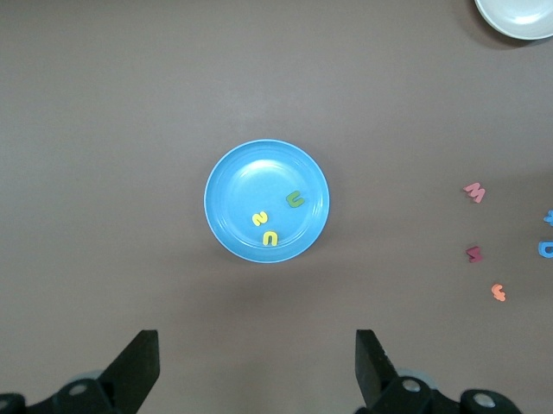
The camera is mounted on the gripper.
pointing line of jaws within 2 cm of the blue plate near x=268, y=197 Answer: No.
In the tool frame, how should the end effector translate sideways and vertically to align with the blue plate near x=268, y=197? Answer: Left 0.8 cm; up 4.9 cm.
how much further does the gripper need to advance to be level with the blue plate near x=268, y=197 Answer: 39.0 cm.
